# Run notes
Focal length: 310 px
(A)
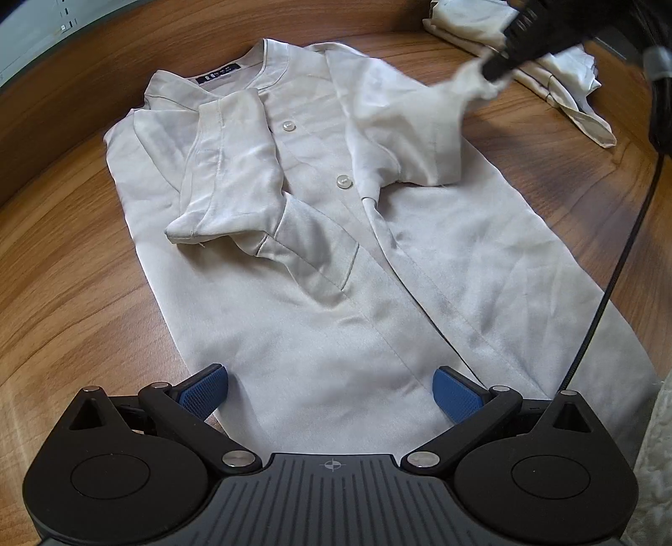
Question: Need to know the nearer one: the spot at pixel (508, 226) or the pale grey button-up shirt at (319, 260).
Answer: the pale grey button-up shirt at (319, 260)

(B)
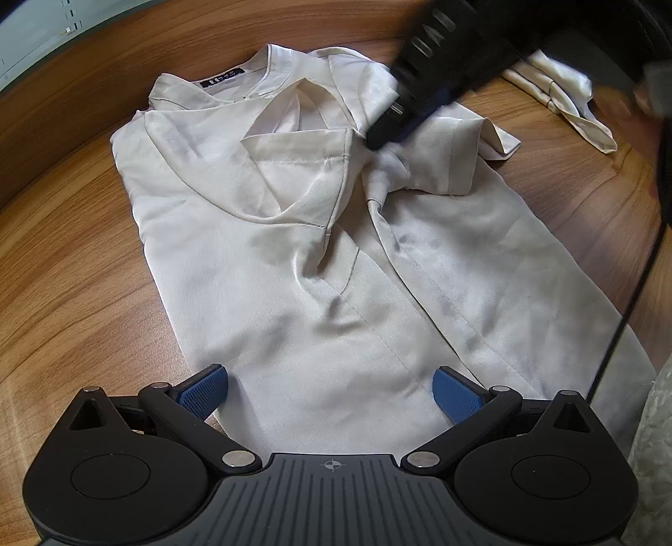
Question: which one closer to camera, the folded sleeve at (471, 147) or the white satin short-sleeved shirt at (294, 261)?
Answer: the white satin short-sleeved shirt

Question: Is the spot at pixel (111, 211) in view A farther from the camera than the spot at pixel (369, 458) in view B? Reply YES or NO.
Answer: YES

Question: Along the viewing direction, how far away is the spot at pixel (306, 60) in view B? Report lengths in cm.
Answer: ~30 cm

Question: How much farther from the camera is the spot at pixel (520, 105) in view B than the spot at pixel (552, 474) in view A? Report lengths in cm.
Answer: 26 cm

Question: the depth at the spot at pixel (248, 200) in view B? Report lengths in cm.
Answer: ~18 cm

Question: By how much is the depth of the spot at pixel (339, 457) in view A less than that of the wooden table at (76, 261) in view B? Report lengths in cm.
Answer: 12 cm

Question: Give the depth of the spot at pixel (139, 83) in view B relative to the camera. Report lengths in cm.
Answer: ~24 cm

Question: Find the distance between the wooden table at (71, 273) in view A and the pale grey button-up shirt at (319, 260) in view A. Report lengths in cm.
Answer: ~19 cm

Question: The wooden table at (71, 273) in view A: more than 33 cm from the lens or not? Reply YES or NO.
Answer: NO

